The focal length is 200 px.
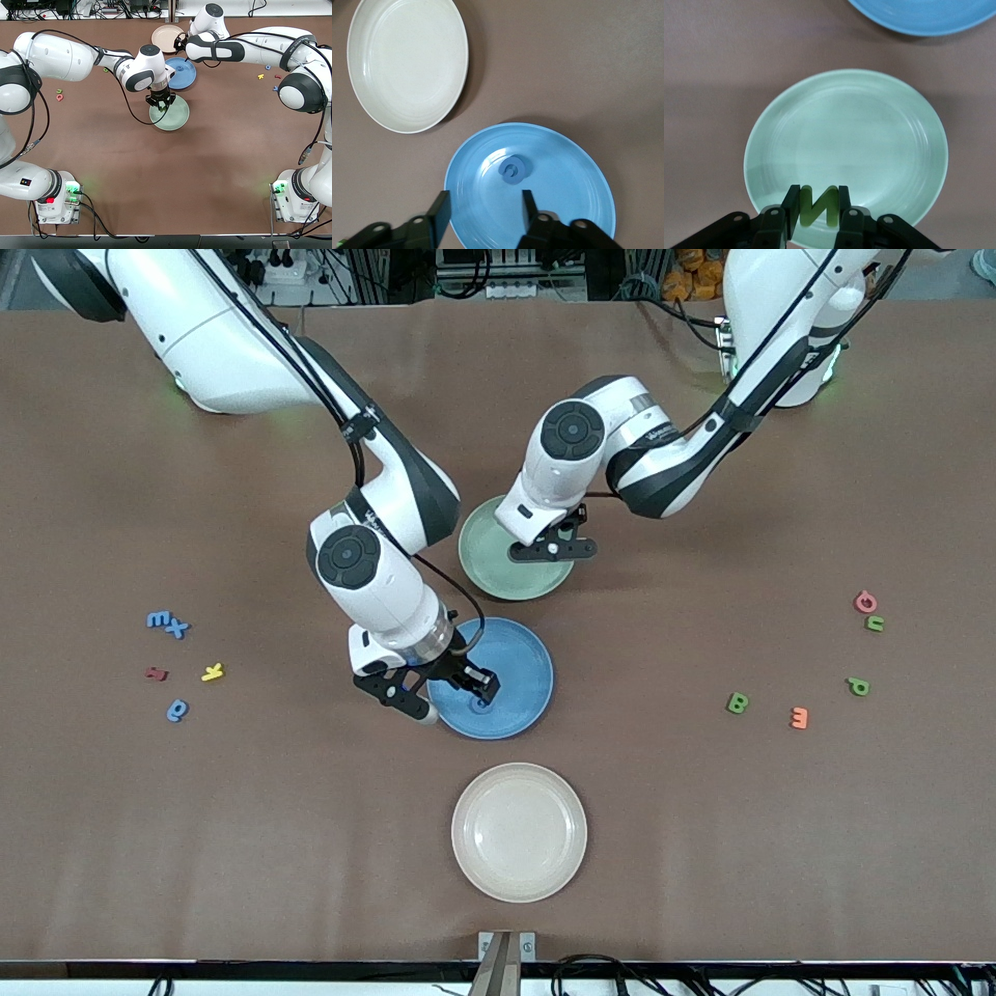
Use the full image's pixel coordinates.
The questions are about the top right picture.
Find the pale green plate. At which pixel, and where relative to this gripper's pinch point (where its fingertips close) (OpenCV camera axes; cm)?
(846, 130), offset (2.5, -5.9, 3.8)

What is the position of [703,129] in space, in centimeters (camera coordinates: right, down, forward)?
(-12.7, 0.3, 19.8)

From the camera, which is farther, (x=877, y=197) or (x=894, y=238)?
(x=877, y=197)

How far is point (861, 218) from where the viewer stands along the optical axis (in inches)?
4.45

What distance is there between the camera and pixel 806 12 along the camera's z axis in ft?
0.57

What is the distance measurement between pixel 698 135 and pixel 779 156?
8.3 centimetres

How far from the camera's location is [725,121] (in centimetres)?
19.7

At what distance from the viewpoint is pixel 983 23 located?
184mm

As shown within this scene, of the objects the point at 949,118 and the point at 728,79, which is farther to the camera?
the point at 949,118

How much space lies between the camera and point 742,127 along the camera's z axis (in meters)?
0.20

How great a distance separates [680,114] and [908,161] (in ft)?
0.77

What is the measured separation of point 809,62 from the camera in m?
0.19

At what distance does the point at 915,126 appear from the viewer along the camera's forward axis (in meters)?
0.20

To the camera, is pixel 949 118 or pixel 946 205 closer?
pixel 949 118

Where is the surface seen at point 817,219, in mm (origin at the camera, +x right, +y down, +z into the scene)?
(-15, 100, 216)

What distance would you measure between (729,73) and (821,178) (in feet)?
0.45

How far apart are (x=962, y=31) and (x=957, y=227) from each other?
0.23 m

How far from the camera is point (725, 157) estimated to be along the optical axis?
0.21m
